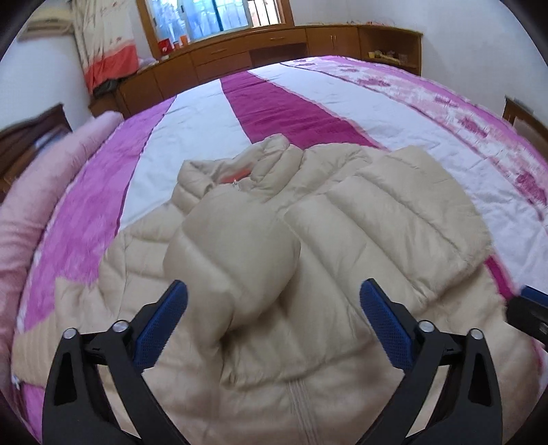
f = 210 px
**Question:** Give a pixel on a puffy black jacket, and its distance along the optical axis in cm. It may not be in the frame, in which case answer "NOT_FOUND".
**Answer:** NOT_FOUND

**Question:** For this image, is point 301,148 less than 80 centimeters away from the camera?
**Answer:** Yes

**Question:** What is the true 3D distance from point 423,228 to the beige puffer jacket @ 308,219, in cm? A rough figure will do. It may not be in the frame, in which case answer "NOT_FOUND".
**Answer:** About 11 centimeters apart.

